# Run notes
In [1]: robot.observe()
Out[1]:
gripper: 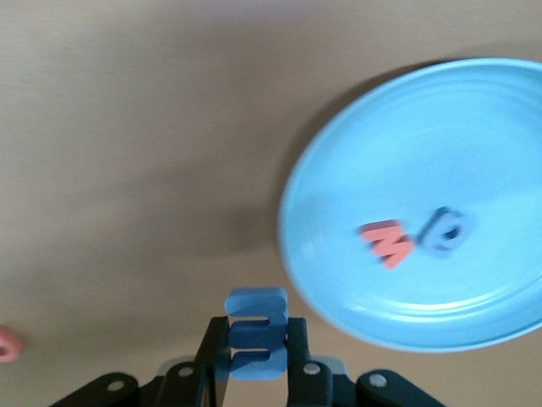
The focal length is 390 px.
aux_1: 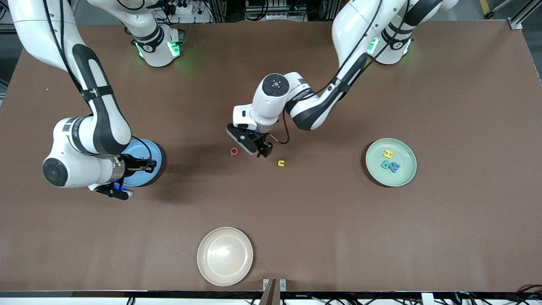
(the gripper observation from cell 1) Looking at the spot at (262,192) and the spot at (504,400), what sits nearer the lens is the spot at (262,192).
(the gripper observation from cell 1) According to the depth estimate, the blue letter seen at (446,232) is 24.4 cm from the camera.
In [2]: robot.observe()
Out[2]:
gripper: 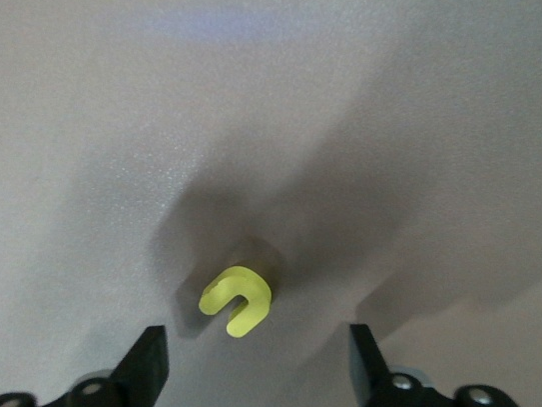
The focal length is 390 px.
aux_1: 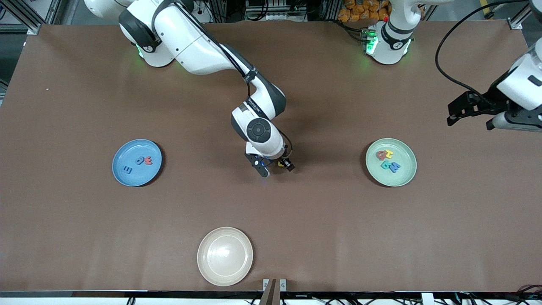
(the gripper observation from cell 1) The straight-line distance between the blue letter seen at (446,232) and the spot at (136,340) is 26.5 cm.
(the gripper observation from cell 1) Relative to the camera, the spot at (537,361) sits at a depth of 29.9 cm.
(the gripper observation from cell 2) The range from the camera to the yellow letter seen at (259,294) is 14.8 cm.
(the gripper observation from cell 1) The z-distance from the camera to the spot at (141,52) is 21.3 cm.
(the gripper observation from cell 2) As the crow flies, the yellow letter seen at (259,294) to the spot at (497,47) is 11.8 cm.
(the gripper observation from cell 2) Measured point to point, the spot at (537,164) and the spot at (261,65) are 10.2 cm apart.
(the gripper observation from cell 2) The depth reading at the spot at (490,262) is 14.5 cm.
